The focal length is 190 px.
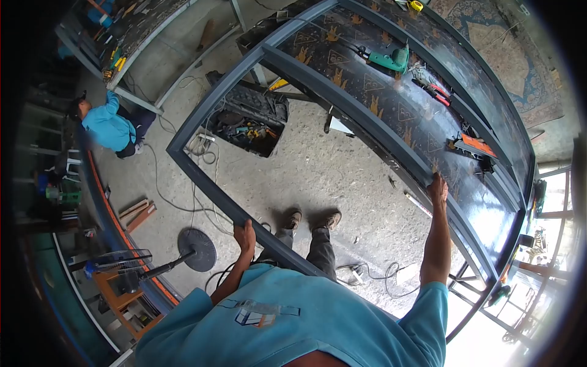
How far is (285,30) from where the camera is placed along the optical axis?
0.57 meters

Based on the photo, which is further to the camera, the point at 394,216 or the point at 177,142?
the point at 394,216

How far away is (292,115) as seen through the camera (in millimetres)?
1355

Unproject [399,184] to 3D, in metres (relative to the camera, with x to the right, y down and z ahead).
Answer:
(0.771, 0.029, 1.312)

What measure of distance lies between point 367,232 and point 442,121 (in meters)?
0.99

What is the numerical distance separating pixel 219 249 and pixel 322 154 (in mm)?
1083

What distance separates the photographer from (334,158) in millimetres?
1340

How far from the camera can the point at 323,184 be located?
1.34 meters

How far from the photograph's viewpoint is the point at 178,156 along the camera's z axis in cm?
57.1

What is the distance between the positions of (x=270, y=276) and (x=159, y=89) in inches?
78.61

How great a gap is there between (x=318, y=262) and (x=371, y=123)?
55.2cm

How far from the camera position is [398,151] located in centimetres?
56.8

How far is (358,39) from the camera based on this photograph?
0.61 metres

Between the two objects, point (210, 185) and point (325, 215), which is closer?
point (210, 185)

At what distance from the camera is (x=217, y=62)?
1394 millimetres

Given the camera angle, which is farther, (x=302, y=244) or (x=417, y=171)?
(x=302, y=244)

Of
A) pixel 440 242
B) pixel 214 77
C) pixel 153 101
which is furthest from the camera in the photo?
pixel 153 101

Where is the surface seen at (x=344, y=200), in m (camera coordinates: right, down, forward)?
(0.323, 0.146, 1.330)

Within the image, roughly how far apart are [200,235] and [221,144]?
74.7 cm

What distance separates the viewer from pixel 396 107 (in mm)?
593

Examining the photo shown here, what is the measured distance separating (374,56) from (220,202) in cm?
77.0

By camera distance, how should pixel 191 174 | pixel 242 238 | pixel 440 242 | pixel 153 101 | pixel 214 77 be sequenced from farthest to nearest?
pixel 153 101, pixel 214 77, pixel 191 174, pixel 242 238, pixel 440 242

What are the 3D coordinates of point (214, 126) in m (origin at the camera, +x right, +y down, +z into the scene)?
(-0.641, -0.406, 1.267)
